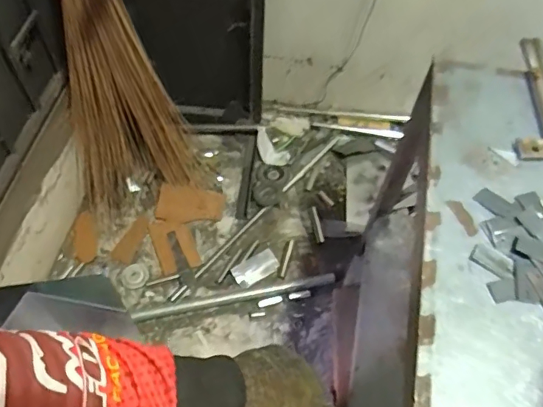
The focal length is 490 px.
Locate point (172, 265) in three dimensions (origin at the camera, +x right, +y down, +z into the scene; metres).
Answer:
(-0.222, 0.140, 1.083)

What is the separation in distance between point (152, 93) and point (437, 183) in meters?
0.710

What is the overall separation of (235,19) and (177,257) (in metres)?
0.533

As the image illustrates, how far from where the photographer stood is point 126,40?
1.001 metres

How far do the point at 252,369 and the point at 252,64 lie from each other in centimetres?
86.4

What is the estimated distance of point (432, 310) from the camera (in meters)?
0.508

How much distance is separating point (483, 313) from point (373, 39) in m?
0.813

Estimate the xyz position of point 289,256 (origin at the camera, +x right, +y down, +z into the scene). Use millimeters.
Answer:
(41, 121, 1100)

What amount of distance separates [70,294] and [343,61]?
0.841 meters

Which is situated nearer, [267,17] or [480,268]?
[480,268]

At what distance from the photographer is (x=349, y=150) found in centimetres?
126.5

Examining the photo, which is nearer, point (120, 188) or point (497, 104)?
point (497, 104)

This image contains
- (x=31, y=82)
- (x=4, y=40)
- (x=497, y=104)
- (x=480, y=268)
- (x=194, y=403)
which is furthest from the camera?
(x=31, y=82)

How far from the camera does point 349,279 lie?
3.499ft

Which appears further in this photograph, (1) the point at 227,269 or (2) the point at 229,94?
(2) the point at 229,94

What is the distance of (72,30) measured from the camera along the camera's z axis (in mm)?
949

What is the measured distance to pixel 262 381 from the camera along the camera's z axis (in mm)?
425

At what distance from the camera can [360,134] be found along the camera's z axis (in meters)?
1.289

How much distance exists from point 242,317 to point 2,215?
517mm

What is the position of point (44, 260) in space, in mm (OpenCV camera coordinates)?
(-487, 123, 1034)

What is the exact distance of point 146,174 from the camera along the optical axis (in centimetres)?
116.8

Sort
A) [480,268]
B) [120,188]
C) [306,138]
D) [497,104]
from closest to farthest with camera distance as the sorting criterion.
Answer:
1. [480,268]
2. [497,104]
3. [120,188]
4. [306,138]

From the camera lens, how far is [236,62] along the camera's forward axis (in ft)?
3.781
